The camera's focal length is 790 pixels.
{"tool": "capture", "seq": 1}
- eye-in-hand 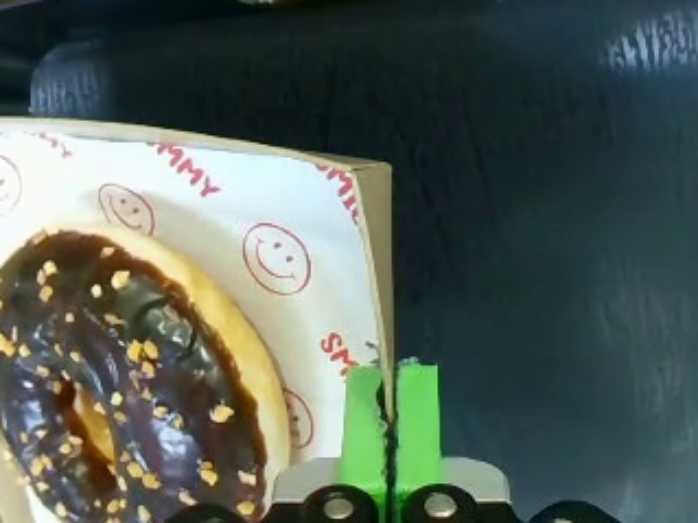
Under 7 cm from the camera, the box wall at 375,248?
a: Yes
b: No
b
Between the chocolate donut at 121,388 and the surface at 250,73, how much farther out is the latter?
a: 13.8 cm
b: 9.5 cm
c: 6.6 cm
c
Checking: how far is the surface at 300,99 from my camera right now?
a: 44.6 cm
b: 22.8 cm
b
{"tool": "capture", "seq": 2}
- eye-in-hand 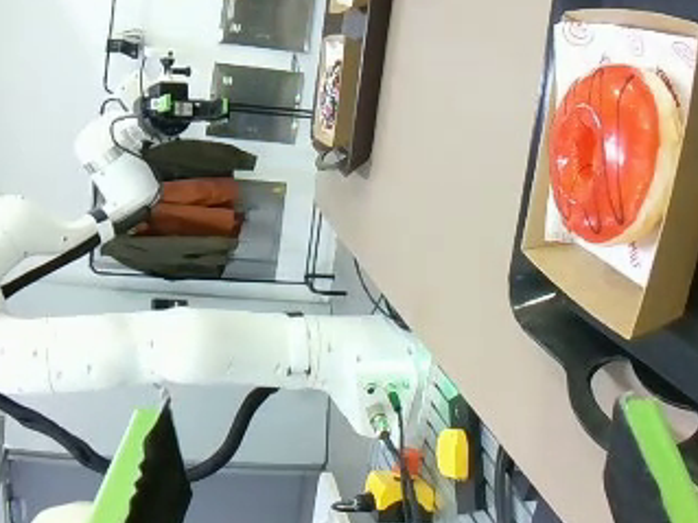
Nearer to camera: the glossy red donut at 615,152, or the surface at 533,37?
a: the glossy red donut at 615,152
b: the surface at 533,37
a
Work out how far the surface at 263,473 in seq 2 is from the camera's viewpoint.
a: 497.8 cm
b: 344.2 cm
a
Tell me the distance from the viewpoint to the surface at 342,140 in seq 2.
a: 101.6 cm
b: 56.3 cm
a
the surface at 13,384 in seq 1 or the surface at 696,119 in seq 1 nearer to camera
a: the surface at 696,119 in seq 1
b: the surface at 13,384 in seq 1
b
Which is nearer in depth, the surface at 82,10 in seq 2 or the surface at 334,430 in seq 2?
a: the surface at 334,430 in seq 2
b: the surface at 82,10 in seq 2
b
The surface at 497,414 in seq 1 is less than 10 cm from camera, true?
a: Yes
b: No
b
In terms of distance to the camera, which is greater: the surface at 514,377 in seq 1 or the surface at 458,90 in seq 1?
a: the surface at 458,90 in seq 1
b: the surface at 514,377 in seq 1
b
